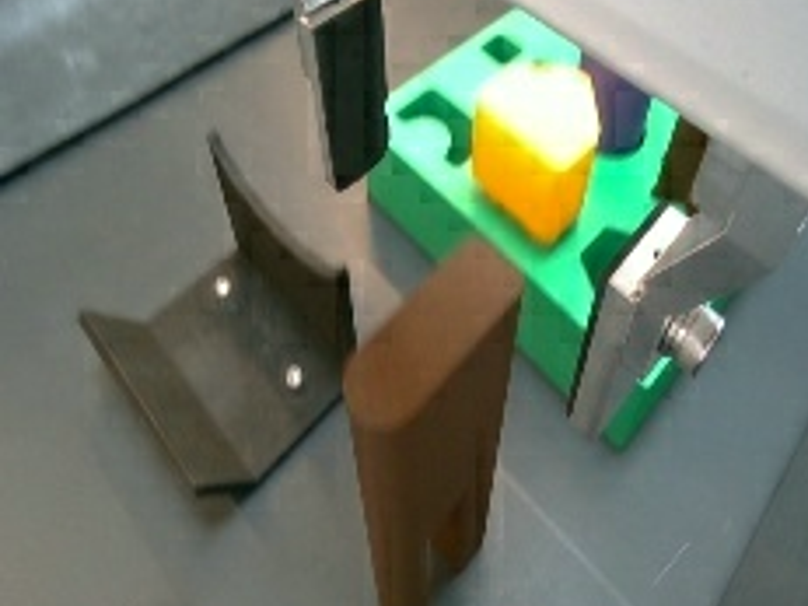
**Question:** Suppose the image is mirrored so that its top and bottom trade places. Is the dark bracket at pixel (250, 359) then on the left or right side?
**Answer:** left

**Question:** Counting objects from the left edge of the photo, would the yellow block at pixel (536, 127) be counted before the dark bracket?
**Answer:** no

